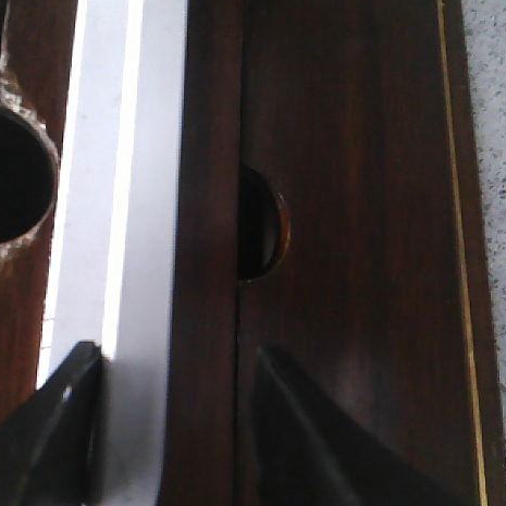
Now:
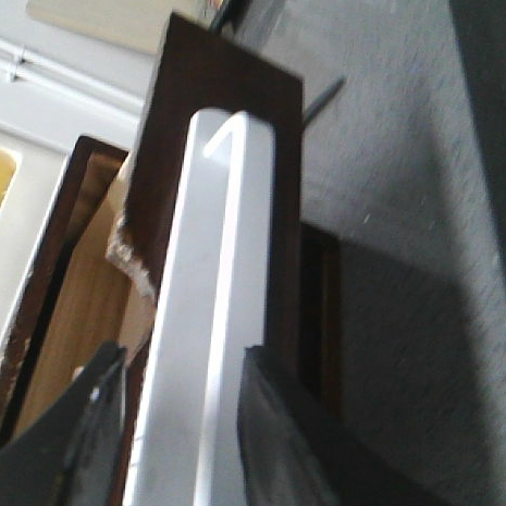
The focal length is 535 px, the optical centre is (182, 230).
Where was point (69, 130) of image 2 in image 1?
out of view
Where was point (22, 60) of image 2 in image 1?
out of view
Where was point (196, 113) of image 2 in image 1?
out of view
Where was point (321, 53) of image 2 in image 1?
out of view
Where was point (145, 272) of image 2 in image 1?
moved
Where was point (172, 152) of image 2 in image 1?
out of view
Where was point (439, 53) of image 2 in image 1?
out of view
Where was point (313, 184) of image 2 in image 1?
out of view
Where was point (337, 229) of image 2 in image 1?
out of view
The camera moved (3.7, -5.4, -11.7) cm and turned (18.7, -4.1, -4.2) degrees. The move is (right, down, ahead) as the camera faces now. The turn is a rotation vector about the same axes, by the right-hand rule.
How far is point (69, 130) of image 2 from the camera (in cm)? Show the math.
Match in image 1: out of view, so can't triangulate
Depth by eye ≈ 98.3 cm
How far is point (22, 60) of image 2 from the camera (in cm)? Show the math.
Match in image 1: out of view, so can't triangulate
Depth by eye ≈ 97.9 cm
